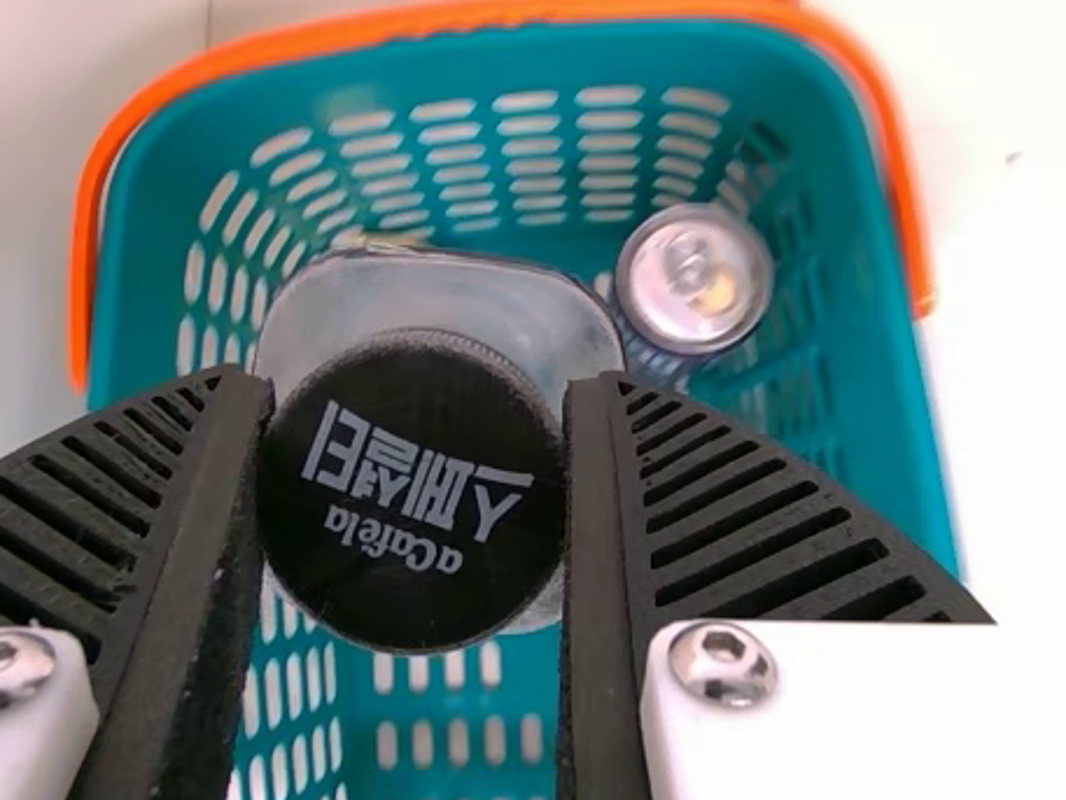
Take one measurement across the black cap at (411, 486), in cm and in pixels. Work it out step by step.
Real size ~ 4.0 cm
Edges: (411, 330), (411, 651)
Apparent size = 651 - 330 = 321 px
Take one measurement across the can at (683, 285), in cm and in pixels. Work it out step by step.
Real size ~ 5.4 cm
Edges: (639, 226), (730, 348)
Apparent size = sqrt((730 - 639)**2 + (348 - 226)**2) = 152 px
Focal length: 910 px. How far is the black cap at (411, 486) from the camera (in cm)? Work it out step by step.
Distance from the camera = focal length * real size / apparent size = 910 * 4.0 / 321 = 11.3 cm
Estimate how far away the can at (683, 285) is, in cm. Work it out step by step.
Distance from the camera = focal length * real size / apparent size = 910 * 5.4 / 152 = 32.3 cm
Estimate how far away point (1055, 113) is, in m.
0.342
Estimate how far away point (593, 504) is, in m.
0.095
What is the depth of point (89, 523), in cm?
9.0
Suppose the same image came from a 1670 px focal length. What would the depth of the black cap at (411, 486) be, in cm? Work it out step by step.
Distance from the camera = focal length * real size / apparent size = 1670 * 4.0 / 321 = 20.8 cm
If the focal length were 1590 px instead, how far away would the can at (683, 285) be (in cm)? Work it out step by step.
Distance from the camera = focal length * real size / apparent size = 1590 * 5.4 / 152 = 56.5 cm
